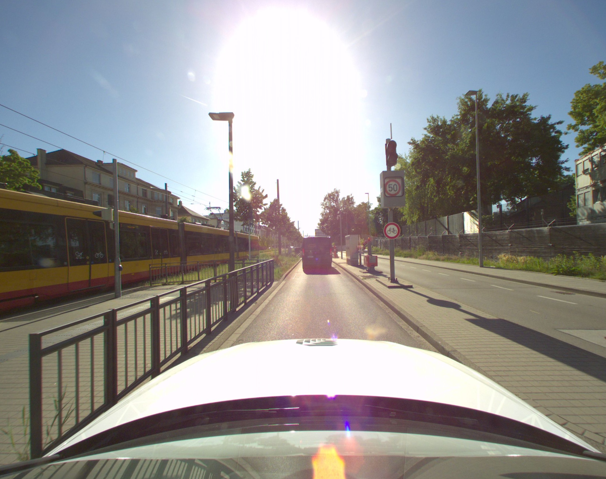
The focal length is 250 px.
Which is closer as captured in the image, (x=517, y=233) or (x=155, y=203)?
(x=517, y=233)

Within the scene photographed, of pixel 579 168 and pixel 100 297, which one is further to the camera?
pixel 579 168

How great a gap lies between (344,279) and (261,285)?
3.79 meters

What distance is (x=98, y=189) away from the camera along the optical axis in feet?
148

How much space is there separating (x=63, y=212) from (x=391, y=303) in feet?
33.7

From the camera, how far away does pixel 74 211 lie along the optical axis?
8548 mm

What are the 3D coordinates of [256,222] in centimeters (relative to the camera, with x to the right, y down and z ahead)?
(-269, -98, 1461)

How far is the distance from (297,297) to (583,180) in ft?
98.8

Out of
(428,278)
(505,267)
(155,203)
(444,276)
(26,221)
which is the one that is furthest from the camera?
(155,203)

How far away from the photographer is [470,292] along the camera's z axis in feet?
24.5

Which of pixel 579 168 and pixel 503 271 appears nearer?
pixel 503 271

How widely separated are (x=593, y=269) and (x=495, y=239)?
246 inches

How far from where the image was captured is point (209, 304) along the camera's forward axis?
4.36m

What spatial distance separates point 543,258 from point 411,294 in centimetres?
1024

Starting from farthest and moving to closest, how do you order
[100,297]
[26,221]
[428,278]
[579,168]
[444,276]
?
[579,168] > [444,276] > [428,278] > [100,297] > [26,221]

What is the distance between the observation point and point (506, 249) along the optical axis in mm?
14361

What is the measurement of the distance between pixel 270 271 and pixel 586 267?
12.7 metres

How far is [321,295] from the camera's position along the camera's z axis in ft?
24.2

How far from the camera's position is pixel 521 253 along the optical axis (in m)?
13.2

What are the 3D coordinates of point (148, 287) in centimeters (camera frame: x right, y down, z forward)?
(-618, 190, 1021)

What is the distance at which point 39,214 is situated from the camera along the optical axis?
753cm

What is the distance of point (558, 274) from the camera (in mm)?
9557

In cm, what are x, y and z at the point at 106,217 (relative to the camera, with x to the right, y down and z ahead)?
(-633, -68, 830)
